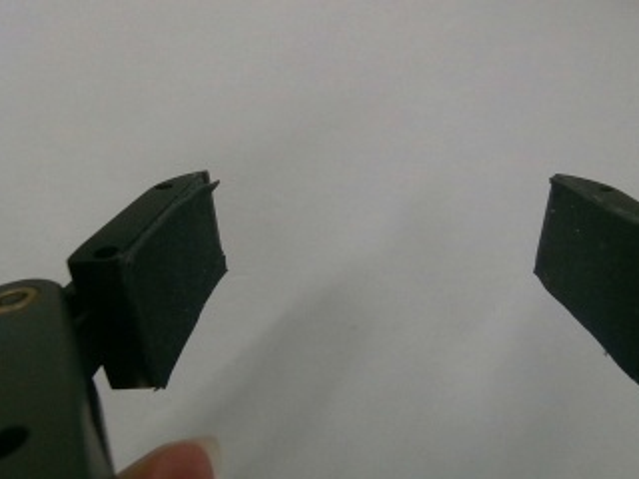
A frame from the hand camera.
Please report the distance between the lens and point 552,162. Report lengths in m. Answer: Roughly 0.173m.
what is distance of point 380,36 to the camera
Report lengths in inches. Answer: Roughly 8.0in.
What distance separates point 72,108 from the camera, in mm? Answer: Roughly 181mm.
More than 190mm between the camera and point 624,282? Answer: No.
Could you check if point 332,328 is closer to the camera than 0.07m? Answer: No.
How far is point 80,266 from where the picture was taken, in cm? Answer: Roughly 7.2cm.
